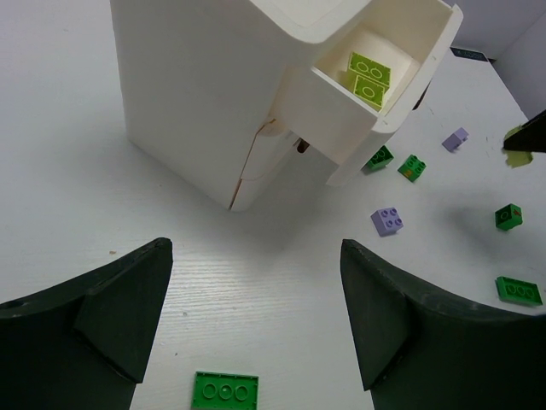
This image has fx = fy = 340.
In a Ken Burns effect going from the dark green lego located at (508,217) to the purple brick located at (387,222), does the view drift left or right?
Options: right | left
Answer:
left
If the image were rotated by 180 degrees, would the purple brick located at (387,222) lie to the right or left of the green brick located at (217,390)?
Options: right | left
Answer:
left
When the dark green lego located at (508,217) is dragged toward the photo's centre, which side of it leads, left or right?
Options: right | left
Answer:
left
